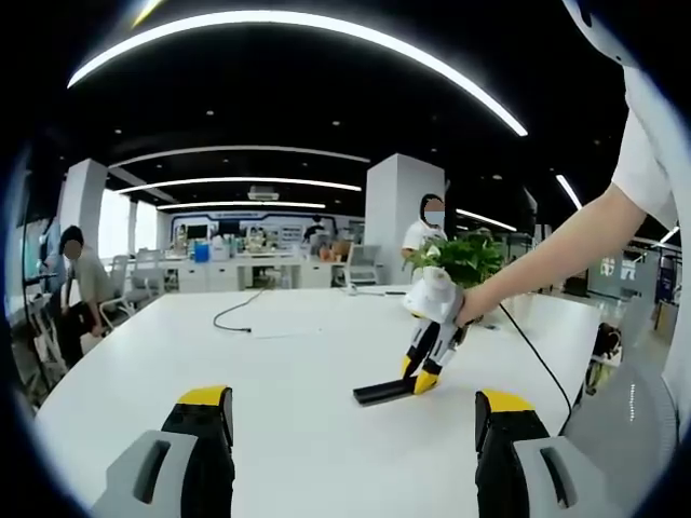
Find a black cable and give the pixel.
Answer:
[220,314]

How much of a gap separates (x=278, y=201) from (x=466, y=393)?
17.811ft

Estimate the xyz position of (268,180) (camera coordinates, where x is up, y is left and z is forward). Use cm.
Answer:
(217.2, 199.3, 443.5)

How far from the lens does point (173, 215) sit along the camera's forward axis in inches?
162.76

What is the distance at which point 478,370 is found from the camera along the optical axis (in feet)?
1.336

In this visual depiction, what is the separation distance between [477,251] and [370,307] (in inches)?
17.91

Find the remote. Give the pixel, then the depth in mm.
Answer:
[383, 391], 339 mm

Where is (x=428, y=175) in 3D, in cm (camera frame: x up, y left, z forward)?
(165.2, -111.0, 325.6)

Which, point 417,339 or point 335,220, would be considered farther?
point 335,220

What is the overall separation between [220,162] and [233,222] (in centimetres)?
161.5

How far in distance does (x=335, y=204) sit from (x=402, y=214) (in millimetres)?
2624

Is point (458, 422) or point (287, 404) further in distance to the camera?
point (287, 404)

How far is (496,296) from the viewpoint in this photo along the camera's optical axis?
29.1cm

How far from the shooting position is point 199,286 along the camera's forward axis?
216.5cm

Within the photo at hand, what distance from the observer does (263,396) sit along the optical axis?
311mm

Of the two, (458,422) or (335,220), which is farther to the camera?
(335,220)

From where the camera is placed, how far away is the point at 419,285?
1.076ft

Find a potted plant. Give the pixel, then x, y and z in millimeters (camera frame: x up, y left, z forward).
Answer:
[466,257], at (74, -374, 723)

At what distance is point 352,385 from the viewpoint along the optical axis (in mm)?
371

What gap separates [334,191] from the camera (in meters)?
5.258
